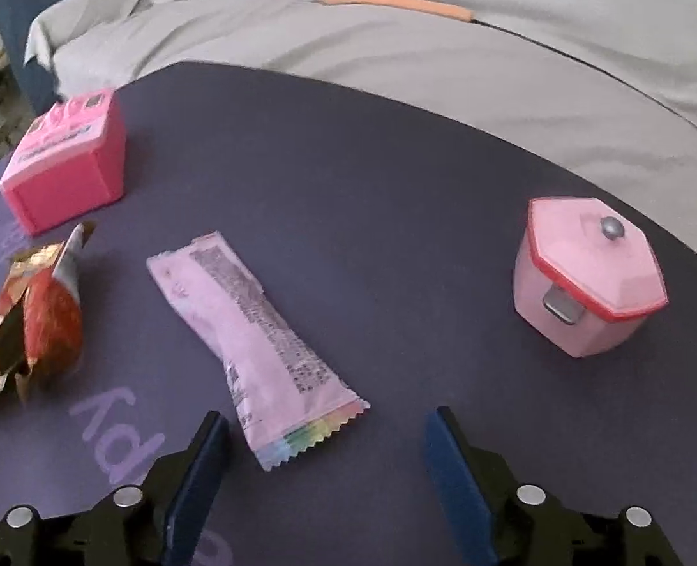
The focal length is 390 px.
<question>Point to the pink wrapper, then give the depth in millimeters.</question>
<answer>(257,332), 130 mm</answer>
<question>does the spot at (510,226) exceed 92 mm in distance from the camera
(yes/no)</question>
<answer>Yes.</answer>
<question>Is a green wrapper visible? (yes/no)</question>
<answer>No.</answer>
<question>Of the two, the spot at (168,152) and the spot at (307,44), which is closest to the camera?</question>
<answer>That would be the spot at (168,152).</answer>
